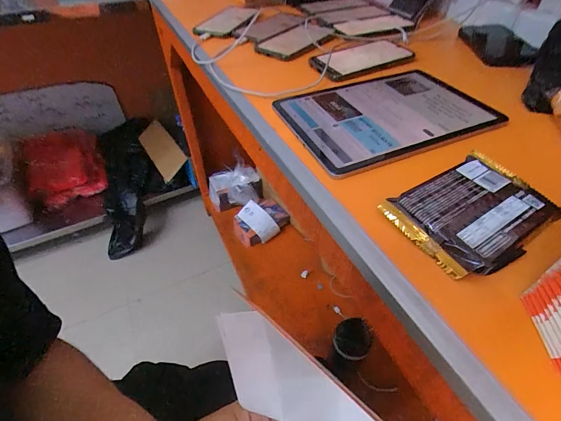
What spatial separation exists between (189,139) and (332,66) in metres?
0.766

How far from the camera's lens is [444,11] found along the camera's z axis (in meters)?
0.653

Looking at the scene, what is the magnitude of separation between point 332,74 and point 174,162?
968 millimetres

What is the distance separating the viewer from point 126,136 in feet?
4.493

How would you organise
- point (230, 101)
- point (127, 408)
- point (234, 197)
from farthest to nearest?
1. point (234, 197)
2. point (230, 101)
3. point (127, 408)

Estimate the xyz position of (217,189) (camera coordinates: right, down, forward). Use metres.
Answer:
(-0.232, -0.078, 1.138)

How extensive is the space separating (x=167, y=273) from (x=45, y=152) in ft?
2.233

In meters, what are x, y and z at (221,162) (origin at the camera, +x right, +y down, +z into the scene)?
(-0.215, -0.178, 1.120)

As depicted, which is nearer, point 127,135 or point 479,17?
point 479,17

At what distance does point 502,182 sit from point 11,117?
67.06 inches

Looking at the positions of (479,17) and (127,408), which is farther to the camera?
(479,17)

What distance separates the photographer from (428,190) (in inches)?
10.50

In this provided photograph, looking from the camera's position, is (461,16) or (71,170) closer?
(461,16)

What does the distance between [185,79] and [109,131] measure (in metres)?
0.745

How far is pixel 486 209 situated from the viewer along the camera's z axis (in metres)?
0.252

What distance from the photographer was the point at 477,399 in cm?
18.0

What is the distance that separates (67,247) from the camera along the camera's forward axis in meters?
1.190

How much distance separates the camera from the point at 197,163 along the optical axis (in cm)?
118.4

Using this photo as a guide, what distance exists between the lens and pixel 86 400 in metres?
0.289

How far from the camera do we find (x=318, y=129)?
35.1cm

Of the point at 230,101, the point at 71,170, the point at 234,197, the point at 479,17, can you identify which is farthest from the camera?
the point at 71,170

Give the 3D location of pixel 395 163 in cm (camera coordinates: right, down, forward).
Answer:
(12.2, -5.0, 32.2)

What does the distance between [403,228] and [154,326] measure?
1063mm
